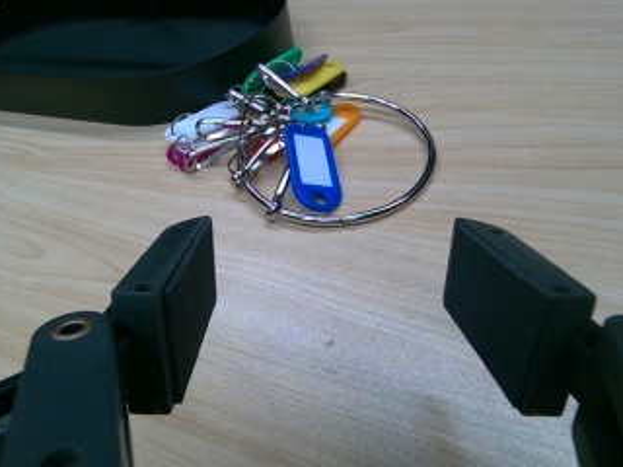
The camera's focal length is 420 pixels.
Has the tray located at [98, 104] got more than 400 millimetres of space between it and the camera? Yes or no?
No

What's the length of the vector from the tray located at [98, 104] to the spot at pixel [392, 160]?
Approximately 170 millimetres

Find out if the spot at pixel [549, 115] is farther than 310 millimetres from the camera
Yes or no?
No

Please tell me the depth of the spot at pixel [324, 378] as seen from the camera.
Approximately 128 millimetres

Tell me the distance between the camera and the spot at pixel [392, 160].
Approximately 192 millimetres

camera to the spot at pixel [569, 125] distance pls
Approximately 193 millimetres

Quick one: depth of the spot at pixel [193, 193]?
Approximately 194 millimetres

